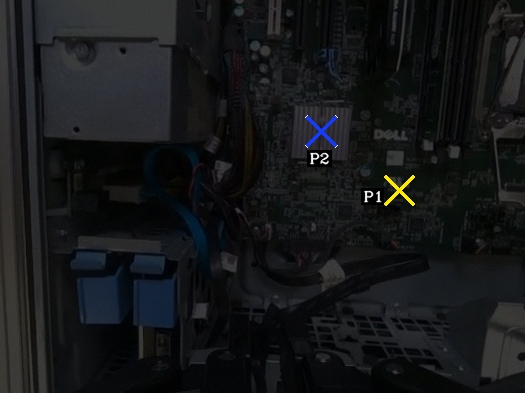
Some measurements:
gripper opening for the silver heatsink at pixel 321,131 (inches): 1.7
